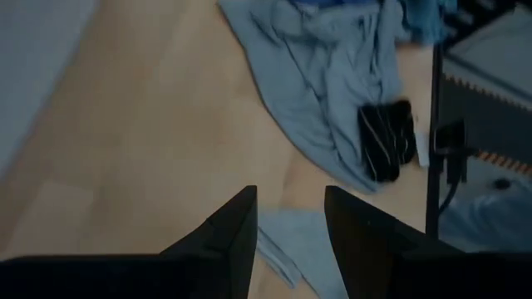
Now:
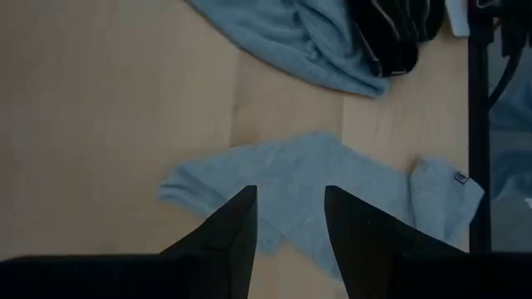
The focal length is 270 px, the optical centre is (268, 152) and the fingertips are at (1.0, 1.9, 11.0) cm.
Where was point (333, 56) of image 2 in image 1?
[349, 163]
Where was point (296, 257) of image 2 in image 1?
[309, 293]
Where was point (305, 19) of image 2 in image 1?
[336, 137]
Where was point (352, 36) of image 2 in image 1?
[361, 154]
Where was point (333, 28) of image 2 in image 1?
[351, 146]
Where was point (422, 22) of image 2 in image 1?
[402, 154]
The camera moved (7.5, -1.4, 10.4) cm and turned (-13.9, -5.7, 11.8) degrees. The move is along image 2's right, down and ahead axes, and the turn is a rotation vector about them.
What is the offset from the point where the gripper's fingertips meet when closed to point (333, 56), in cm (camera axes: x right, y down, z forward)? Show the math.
In image 1: (349, 163)
Lens distortion: small
Without the rotation = (349, 163) rotated by (13.9, 5.7, -11.8) degrees = (376, 75)
Disparity in x = 376 - 333 = 43 px
Pixels from centre = 376 - 268 = 108 px
Depth = (focal length · move right - pixels from centre · move ahead) / disparity = (270 · 7.5 - 108 · 10.4) / 43 = (2025 - 1123.2) / 43 = 901.8 / 43 = 21.0 cm
Right of the camera = (x - centre x) · depth / focal length = (333 - 268) · 21.0 / 270 = 5.1 cm
Down from the camera = (y - centre y) · depth / focal length = (56 - 152) · 21.0 / 270 = -7.5 cm
Offset = (right, down, depth) - fingertips = (5.1, -7.5, 21.0) - (1.0, 1.9, 11.0) = (4.1, -9.4, 10.0) cm
Between the fingers? no
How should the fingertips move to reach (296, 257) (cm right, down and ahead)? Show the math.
In image 1: (309, 293)
Lens distortion: small
Without the rotation = (309, 293) rotated by (13.9, 5.7, -11.8) degrees = (352, 207)
Disparity in x = 352 - 296 = 56 px
Pixels from centre = 352 - 268 = 84 px
Depth = (focal length · move right - pixels from centre · move ahead) / disparity = (270 · 7.5 - 84 · 10.4) / 56 = (2025 - 873.6) / 56 = 1151.4 / 56 = 20.6 cm
Right of the camera = (x - centre x) · depth / focal length = (296 - 268) · 20.6 / 270 = 2.1 cm
Down from the camera = (y - centre y) · depth / focal length = (257 - 152) · 20.6 / 270 = 8.0 cm
Offset = (right, down, depth) - fingertips = (2.1, 8.0, 20.6) - (1.0, 1.9, 11.0) = (1.1, 6.1, 9.6) cm
Between the fingers? no
